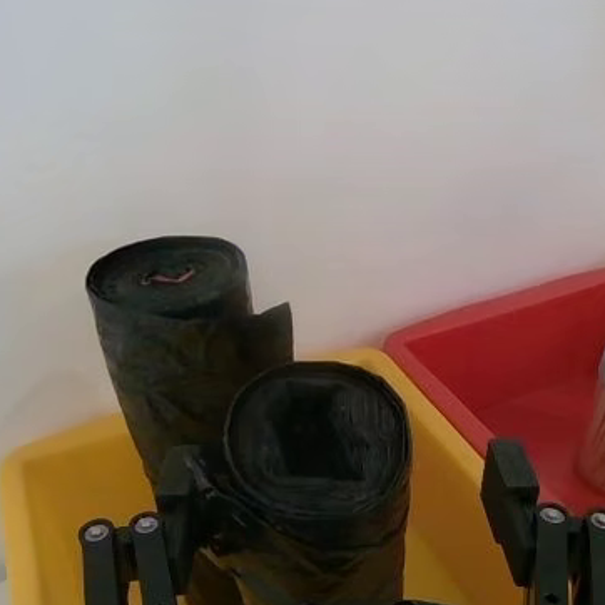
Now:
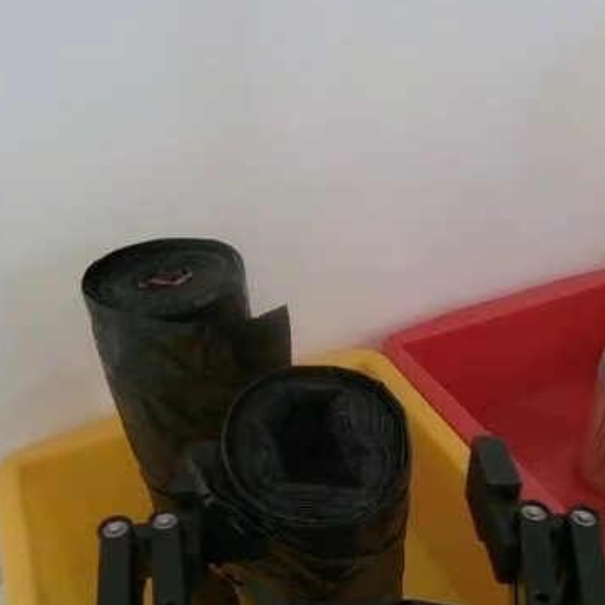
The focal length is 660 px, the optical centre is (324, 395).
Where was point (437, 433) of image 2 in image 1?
[437, 429]
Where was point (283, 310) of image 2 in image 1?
[285, 307]
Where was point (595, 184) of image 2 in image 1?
[596, 183]
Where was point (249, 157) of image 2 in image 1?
[252, 156]
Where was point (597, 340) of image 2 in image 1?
[598, 338]
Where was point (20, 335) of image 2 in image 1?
[24, 332]
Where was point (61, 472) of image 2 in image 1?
[63, 469]
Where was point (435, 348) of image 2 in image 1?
[436, 346]
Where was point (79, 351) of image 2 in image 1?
[82, 349]
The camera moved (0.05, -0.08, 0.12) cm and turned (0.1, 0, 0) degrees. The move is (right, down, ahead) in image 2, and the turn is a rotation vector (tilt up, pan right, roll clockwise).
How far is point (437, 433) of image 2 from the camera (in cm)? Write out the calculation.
In image 1: (437, 429)
Lens distortion: small
Without the rotation = (437, 429) rotated by (-0.1, 0, 0) degrees = (437, 430)
Parallax in y = 430 - 433 = -3 px, too small to triangulate
Depth ≈ 28.1 cm
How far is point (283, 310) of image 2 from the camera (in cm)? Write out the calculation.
In image 1: (285, 307)
Lens distortion: small
Without the rotation = (285, 307) rotated by (-0.1, 0, 0) degrees = (285, 308)
Parallax in x = 285 - 283 = 2 px, too small to triangulate
Depth ≈ 19.1 cm
